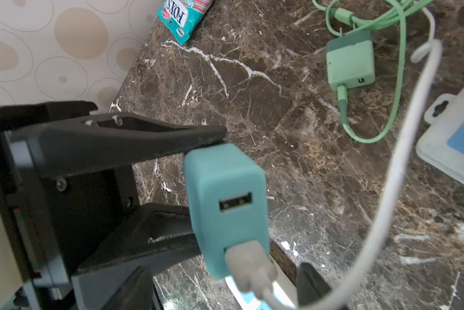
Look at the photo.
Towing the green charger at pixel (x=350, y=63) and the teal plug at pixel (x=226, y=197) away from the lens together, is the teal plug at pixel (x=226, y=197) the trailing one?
Yes.
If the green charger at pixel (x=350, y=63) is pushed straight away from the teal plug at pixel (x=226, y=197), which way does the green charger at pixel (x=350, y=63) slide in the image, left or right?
Right.
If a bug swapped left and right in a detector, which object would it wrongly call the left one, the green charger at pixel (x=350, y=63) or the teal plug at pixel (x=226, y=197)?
The green charger.
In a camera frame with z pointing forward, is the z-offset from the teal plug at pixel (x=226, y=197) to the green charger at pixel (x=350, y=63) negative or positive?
Positive.
